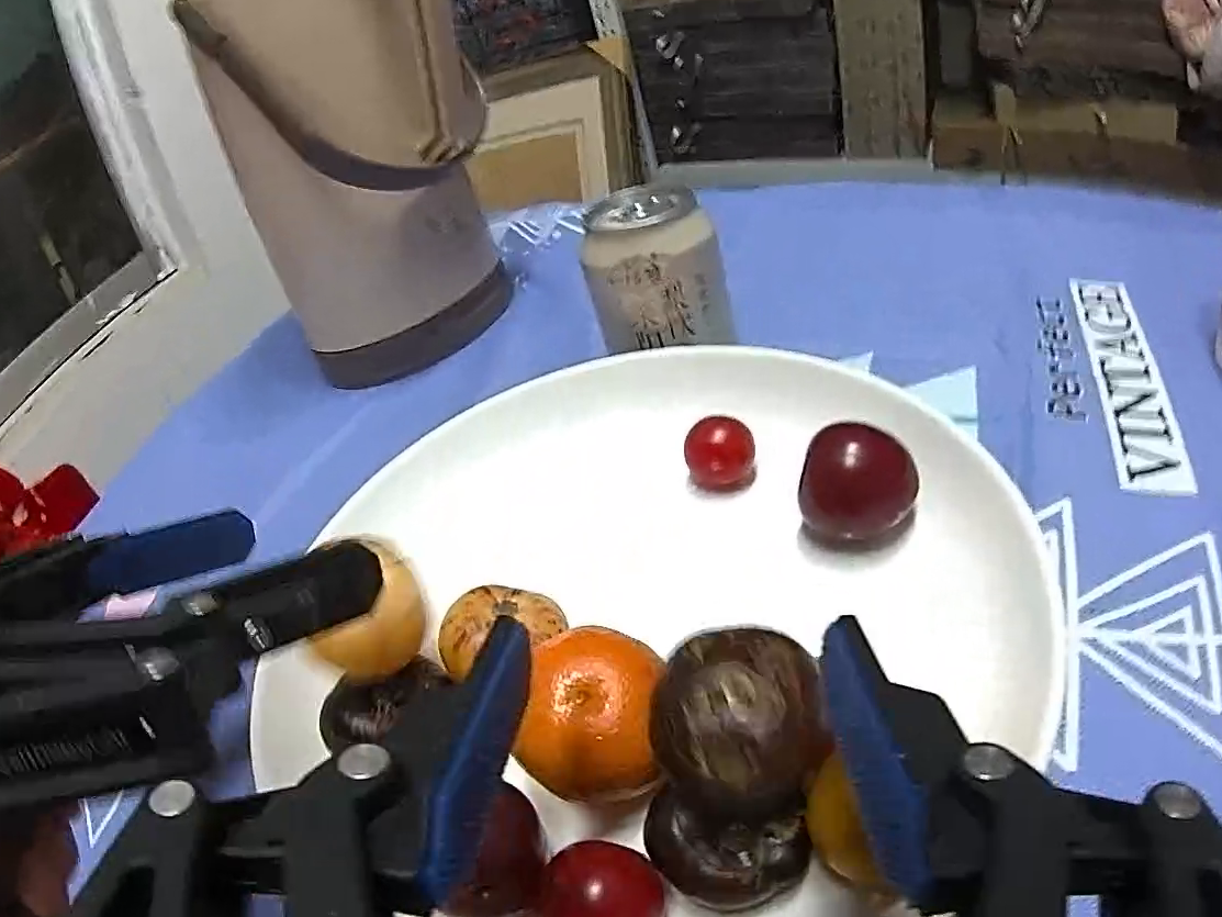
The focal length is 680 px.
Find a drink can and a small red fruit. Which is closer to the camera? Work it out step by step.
Drink can: at (658, 270), depth: about 28.2 cm
Small red fruit: at (720, 454), depth: about 24.8 cm
Comparison: 24.8 < 28.2
Answer: small red fruit
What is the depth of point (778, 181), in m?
1.24
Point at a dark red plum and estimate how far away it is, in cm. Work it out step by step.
Position in the image: (858, 481)
Opposite edges: (859, 423), (859, 550)
Span in pixels = 550 - 423 = 127 px
Physical span: about 4.2 cm
Distance from the camera = focal length * physical span / span in pixels = 680 * 4.2 / 127 = 22.5 cm
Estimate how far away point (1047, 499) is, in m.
0.23
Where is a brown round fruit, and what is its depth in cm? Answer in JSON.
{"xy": [740, 709], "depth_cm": 13.8}
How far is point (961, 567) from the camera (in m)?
0.20
